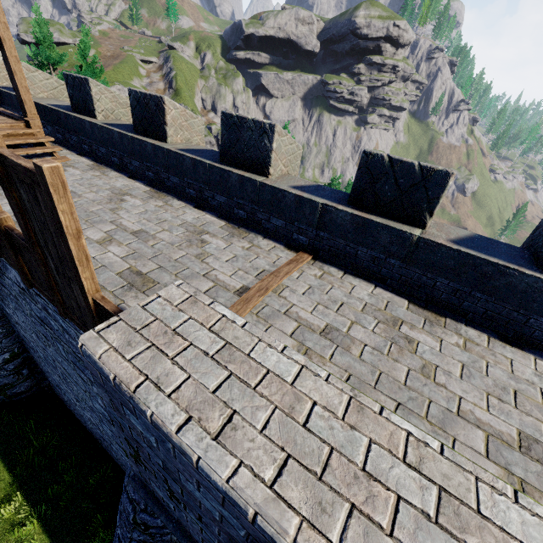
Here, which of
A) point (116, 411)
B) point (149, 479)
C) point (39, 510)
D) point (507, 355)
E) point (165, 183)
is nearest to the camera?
point (116, 411)

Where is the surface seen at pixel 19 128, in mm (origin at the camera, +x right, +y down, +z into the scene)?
(-6956, -3953, 7508)

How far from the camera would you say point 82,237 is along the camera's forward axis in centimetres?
232

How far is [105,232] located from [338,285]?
433 cm

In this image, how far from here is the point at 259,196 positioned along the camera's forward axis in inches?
213

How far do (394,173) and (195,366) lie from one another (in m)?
4.00

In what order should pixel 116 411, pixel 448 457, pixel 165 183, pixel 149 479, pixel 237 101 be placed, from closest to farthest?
pixel 448 457
pixel 116 411
pixel 149 479
pixel 165 183
pixel 237 101

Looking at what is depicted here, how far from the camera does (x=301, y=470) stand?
4.83 feet

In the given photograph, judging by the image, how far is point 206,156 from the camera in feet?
20.1

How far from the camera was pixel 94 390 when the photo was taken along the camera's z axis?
17.3 feet

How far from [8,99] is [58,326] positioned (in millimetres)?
10559

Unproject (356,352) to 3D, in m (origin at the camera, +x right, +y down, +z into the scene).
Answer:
(1.10, 1.04, 3.50)

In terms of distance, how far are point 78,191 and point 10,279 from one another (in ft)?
7.63

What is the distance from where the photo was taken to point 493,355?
379 centimetres

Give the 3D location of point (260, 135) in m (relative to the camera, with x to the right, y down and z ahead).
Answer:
(-0.20, -2.57, 5.12)

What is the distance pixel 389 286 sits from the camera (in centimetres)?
476

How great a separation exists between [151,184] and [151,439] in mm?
6674

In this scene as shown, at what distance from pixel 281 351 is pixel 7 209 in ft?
20.6

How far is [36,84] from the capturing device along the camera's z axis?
927 cm

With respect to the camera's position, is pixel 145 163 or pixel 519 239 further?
pixel 519 239

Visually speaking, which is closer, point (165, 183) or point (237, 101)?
point (165, 183)

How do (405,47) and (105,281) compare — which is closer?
(105,281)

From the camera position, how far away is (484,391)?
10.7 feet
